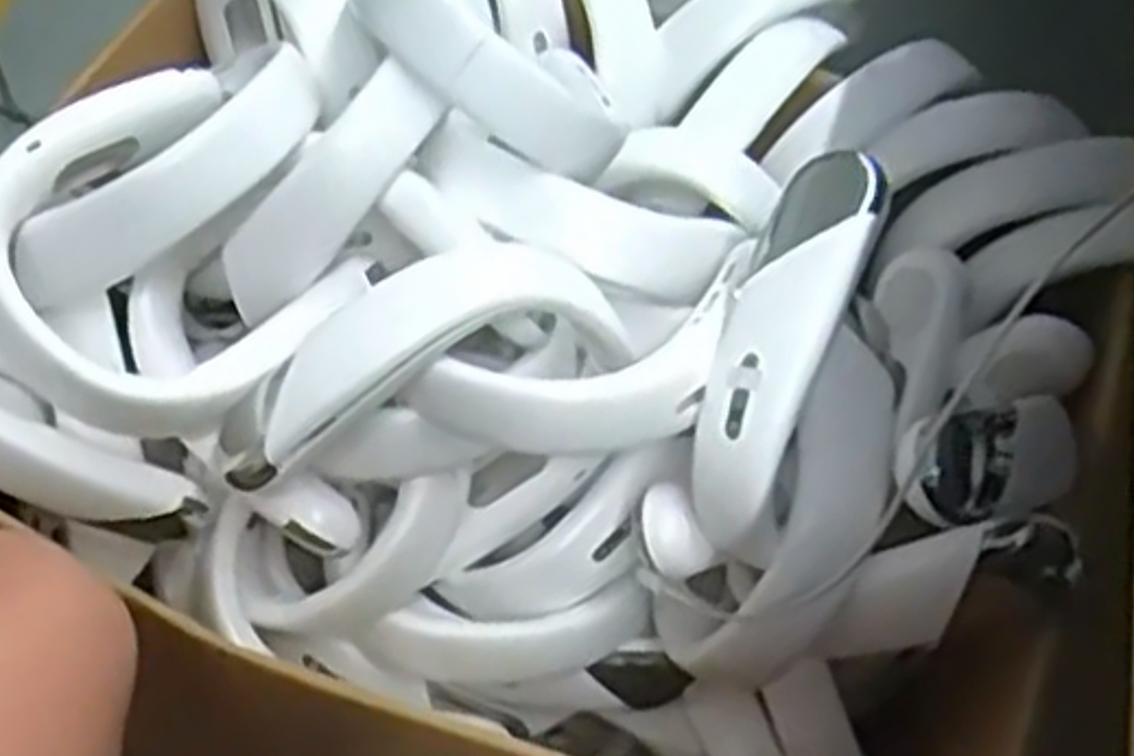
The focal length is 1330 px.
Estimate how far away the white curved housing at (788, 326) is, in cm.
65.5
